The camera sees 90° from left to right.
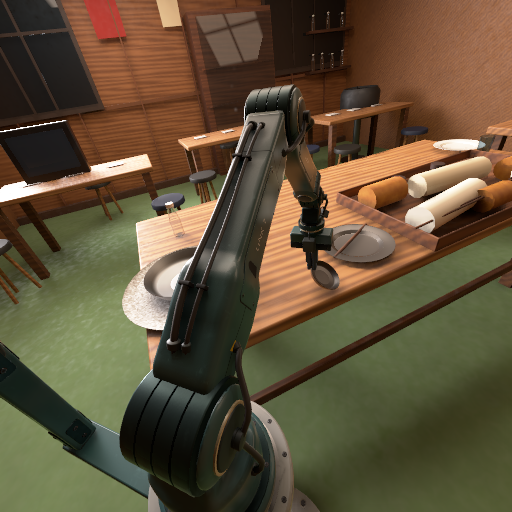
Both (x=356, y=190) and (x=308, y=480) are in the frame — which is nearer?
(x=308, y=480)

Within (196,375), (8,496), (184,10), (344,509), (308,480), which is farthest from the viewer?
(184,10)

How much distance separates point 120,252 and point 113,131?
6.822 feet

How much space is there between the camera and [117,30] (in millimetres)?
3114

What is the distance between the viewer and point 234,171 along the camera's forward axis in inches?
11.24

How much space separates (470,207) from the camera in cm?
99.6

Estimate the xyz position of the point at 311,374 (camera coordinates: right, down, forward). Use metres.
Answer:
(0.247, 0.527, 1.140)

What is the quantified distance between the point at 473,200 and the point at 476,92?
3184 mm

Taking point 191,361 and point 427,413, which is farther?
point 427,413

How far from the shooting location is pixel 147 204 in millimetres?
3680

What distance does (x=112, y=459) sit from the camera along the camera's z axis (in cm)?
35.9

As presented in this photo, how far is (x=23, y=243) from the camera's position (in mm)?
2219

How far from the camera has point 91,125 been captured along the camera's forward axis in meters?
3.498

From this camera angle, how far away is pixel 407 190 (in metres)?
1.121

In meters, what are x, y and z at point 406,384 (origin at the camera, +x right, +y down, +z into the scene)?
(0.727, 0.621, 1.238)

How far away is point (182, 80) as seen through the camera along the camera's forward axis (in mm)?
3664

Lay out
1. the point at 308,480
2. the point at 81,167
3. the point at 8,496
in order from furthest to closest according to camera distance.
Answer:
1. the point at 81,167
2. the point at 8,496
3. the point at 308,480

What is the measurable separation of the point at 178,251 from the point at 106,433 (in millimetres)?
660

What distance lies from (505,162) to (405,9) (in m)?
3.680

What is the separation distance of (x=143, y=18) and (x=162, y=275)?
12.921 ft

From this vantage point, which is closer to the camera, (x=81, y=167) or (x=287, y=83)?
(x=81, y=167)

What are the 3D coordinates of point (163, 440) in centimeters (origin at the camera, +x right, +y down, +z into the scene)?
(-6.9, 13.7, 19.0)

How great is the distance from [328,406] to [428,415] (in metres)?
0.423
